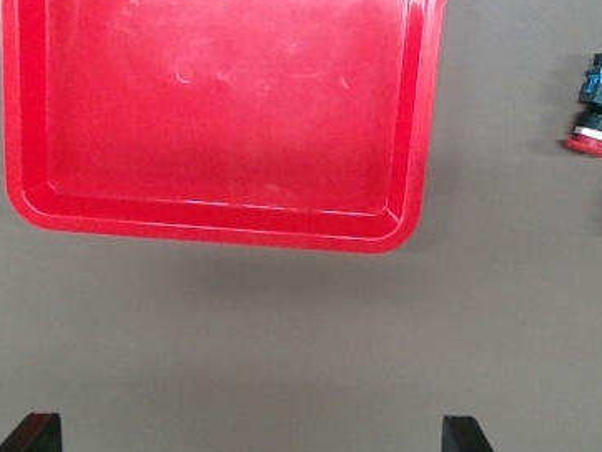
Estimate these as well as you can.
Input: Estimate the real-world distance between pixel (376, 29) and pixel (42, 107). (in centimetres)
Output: about 27.6 cm
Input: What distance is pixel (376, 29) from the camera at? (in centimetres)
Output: about 50.3 cm
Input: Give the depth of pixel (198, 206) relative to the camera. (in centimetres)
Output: about 54.0 cm
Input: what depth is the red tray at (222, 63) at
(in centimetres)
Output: about 51.0 cm
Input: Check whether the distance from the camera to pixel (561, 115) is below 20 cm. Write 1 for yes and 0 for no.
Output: 0
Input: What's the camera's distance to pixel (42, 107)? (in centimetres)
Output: about 51.3 cm
